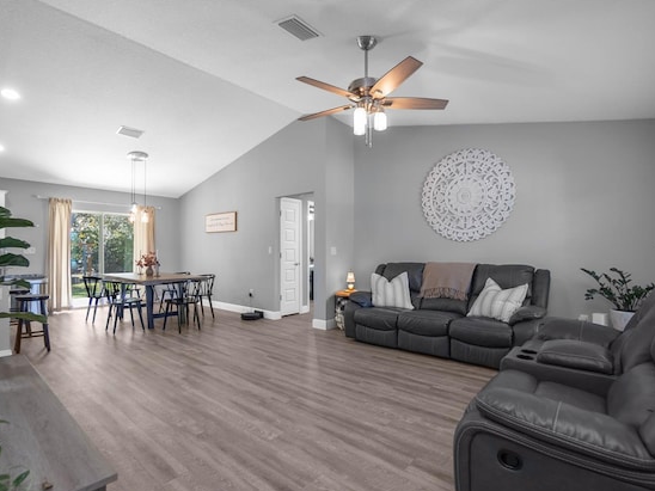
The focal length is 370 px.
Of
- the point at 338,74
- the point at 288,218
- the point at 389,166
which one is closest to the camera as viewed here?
the point at 338,74

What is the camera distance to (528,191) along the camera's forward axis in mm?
4557

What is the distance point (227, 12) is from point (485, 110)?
3.01 m

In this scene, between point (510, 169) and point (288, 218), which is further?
point (288, 218)

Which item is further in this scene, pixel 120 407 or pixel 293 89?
pixel 293 89

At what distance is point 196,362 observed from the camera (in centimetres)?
387

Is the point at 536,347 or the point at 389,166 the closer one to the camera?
the point at 536,347

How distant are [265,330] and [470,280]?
9.57 feet

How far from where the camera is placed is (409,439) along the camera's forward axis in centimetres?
236

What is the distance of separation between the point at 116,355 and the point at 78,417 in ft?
5.27

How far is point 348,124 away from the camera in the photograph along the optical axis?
5.75 metres

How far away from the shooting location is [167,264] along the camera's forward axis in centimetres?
838

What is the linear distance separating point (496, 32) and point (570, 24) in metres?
0.46

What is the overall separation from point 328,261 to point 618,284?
343cm

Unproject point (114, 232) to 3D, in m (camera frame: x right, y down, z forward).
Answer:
(-4.59, -0.28, 7.77)

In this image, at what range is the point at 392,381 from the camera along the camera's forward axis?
11.1 feet

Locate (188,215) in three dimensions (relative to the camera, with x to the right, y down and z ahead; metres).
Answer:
(-3.18, -0.68, 8.29)

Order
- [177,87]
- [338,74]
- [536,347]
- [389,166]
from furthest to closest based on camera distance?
[389,166]
[177,87]
[338,74]
[536,347]

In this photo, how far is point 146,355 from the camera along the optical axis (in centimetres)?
411

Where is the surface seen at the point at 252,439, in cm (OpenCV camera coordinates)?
(-48, 124, 235)

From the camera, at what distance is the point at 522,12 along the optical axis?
2.50 meters

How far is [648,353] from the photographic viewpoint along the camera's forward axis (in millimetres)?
1882

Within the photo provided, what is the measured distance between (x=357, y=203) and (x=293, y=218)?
1397mm
